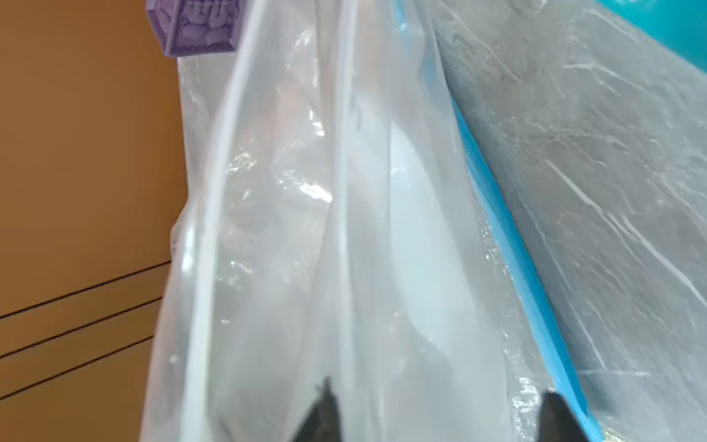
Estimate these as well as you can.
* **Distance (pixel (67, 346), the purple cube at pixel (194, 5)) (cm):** 37.0
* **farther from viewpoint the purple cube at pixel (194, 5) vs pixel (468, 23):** purple cube at pixel (194, 5)
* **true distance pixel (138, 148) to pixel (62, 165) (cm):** 6.6
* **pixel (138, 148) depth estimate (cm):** 61.7
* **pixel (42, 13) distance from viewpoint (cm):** 53.9
